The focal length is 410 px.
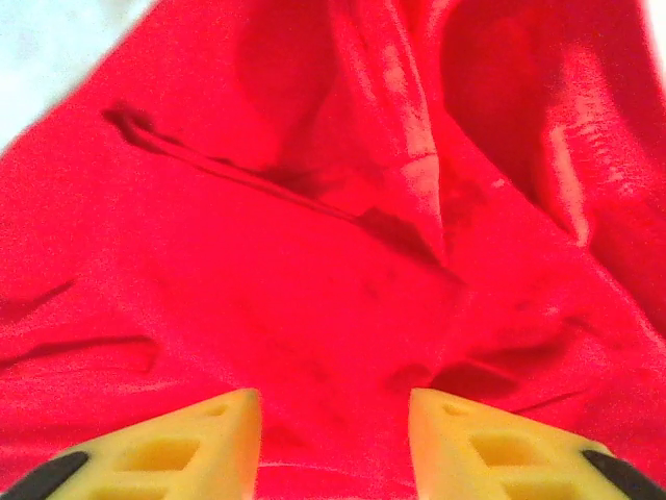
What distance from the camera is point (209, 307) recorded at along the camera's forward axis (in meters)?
0.204

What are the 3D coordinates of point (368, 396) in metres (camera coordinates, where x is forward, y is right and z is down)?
(0.185, 0.016, 0.064)

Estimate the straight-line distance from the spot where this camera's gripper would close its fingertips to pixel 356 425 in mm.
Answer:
109

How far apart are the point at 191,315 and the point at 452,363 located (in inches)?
5.06

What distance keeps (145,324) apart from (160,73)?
0.130 metres

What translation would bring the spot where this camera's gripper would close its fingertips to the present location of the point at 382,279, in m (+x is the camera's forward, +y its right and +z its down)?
(0.073, 0.019, -0.025)

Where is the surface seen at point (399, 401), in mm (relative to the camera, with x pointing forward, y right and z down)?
(180, 29, 65)

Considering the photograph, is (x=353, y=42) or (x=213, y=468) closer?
(x=213, y=468)

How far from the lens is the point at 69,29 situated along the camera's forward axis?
0.644 ft

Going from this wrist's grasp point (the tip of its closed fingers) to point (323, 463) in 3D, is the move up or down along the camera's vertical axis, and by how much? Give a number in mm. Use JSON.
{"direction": "down", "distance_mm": 70}

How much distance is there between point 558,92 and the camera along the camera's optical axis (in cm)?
12.2

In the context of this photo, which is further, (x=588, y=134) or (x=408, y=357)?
(x=408, y=357)

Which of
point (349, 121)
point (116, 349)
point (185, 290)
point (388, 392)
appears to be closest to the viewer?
point (349, 121)

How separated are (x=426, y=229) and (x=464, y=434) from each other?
92mm

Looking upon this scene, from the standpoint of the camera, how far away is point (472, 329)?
0.157 m

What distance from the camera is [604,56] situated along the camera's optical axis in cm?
11.6

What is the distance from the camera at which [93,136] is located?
0.208m

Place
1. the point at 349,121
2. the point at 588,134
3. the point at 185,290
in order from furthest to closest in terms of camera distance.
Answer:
the point at 185,290, the point at 349,121, the point at 588,134

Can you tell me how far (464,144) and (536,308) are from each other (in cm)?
6.3

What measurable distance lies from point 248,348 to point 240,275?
0.037 metres

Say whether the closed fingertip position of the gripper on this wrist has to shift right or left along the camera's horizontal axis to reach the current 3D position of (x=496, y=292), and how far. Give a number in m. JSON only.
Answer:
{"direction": "right", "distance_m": 0.059}

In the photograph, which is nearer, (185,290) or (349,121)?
(349,121)

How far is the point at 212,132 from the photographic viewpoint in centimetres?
17.8

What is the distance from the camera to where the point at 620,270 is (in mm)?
130

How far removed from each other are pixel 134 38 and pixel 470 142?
0.151 meters

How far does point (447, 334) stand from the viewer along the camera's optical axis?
16.0 centimetres

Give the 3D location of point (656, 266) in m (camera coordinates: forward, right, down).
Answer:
(0.125, 0.099, 0.004)
